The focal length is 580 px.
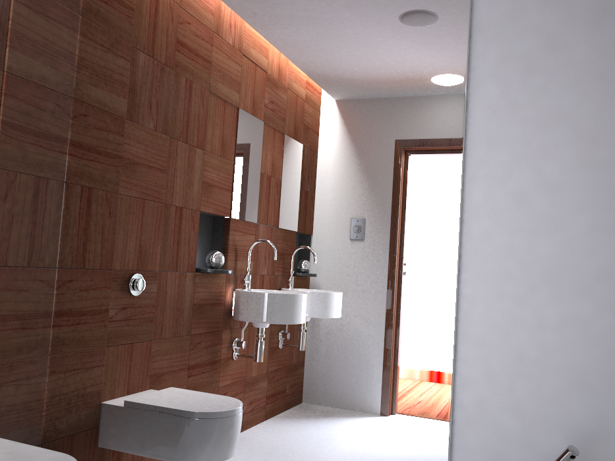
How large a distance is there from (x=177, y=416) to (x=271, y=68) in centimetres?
117

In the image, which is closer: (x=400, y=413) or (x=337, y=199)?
(x=400, y=413)

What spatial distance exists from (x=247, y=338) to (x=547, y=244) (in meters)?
0.92

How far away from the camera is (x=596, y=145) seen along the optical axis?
4.99 ft

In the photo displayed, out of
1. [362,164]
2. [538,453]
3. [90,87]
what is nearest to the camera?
[538,453]

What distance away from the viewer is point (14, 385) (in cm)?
199

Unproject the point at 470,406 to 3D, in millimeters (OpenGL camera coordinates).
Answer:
(444, -479, -1584)

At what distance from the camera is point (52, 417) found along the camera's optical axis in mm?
2099

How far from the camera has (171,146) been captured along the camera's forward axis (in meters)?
2.01

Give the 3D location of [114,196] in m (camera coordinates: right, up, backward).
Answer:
(-0.68, 0.12, -2.08)

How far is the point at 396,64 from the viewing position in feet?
5.66

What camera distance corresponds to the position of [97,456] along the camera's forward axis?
2010 millimetres

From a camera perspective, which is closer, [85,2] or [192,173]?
[192,173]

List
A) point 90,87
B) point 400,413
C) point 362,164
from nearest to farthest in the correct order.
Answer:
point 400,413 < point 362,164 < point 90,87

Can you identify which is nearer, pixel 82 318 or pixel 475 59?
pixel 475 59

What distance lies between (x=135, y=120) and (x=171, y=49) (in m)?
0.28

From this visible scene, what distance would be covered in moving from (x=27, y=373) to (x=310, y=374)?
1028mm

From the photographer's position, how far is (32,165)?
2031 millimetres

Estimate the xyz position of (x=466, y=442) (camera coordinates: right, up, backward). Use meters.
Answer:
(0.43, -0.57, -1.58)

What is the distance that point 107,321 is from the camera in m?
2.04

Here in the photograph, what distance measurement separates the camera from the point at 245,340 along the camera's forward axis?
1.84 meters

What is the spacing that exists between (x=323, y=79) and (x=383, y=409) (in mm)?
1002

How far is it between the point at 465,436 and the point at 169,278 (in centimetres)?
105
